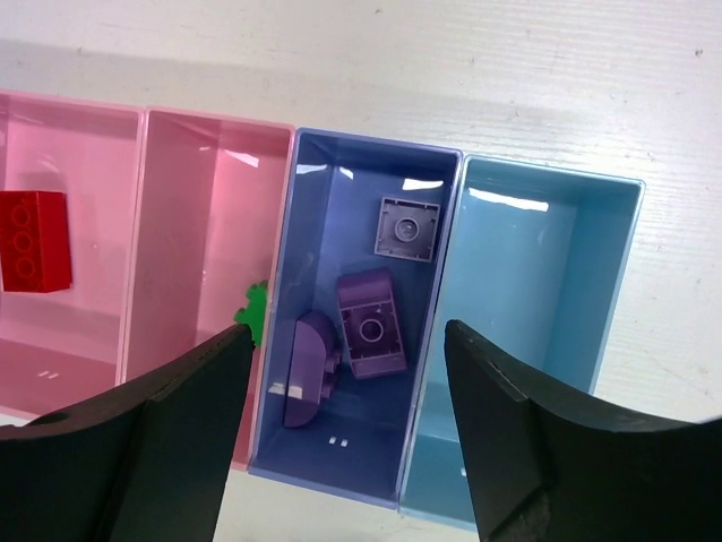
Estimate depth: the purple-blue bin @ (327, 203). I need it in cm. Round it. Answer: 27
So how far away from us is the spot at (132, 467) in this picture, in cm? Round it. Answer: 7
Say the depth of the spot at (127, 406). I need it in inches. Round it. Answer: 3
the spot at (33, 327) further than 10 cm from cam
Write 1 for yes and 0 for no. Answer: 1
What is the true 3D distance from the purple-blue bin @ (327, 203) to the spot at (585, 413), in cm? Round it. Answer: 21
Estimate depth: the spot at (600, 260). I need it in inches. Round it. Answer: 8
